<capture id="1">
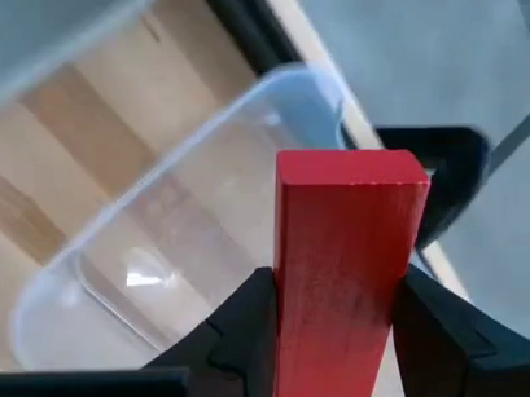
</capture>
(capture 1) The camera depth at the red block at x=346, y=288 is 9.2 centimetres.
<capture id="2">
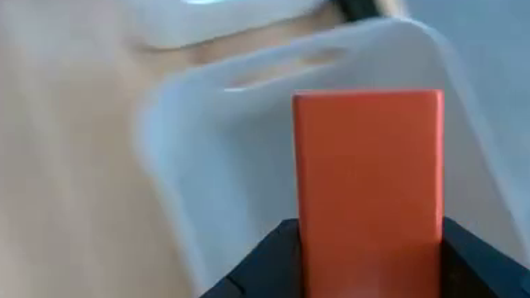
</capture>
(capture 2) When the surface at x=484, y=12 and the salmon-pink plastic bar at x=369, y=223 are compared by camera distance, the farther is the surface at x=484, y=12.
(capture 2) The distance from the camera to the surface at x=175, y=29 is 24.1 centimetres.
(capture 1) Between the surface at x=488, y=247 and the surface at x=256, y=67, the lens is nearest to the surface at x=256, y=67.
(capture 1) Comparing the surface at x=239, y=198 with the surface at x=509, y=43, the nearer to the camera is the surface at x=239, y=198.
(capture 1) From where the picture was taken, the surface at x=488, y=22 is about 133.2 centimetres away.
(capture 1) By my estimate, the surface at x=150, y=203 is 21.8 centimetres from the camera.
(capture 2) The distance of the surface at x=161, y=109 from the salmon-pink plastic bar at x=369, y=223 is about 11.8 centimetres.
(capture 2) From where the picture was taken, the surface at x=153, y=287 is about 23.9 centimetres away.
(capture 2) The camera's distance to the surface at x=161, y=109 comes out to 18.2 centimetres.
